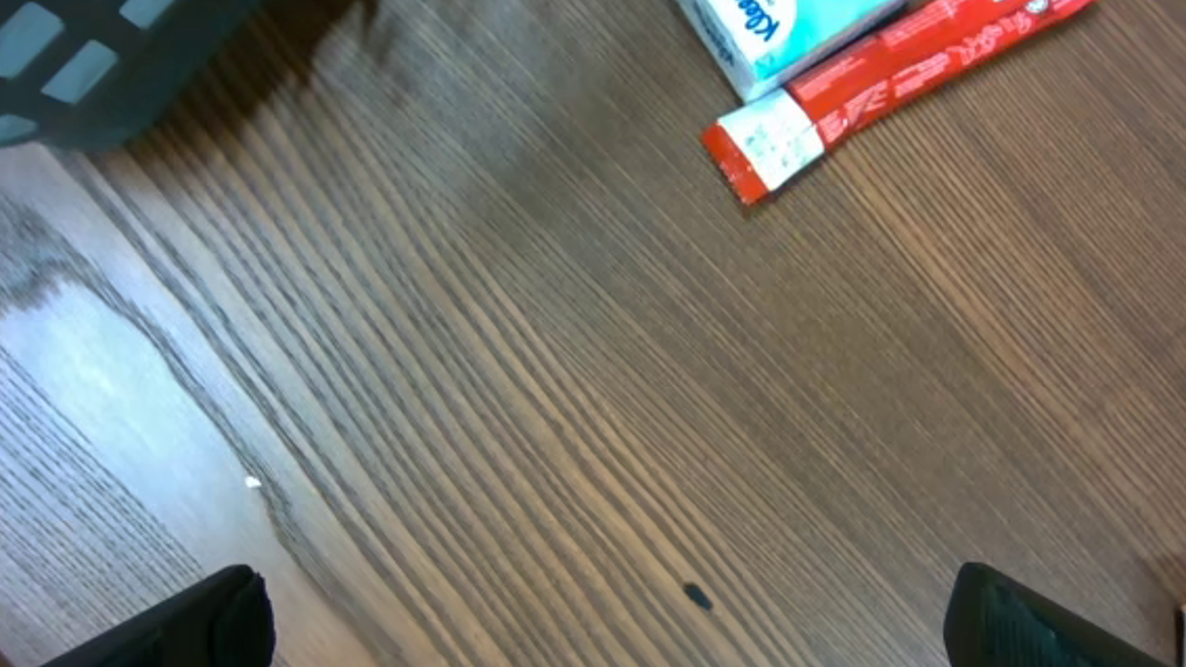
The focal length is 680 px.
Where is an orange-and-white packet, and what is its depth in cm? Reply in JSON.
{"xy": [768, 139], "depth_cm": 24.1}
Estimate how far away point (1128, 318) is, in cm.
25.5
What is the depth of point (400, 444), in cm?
24.8
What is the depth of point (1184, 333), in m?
0.255
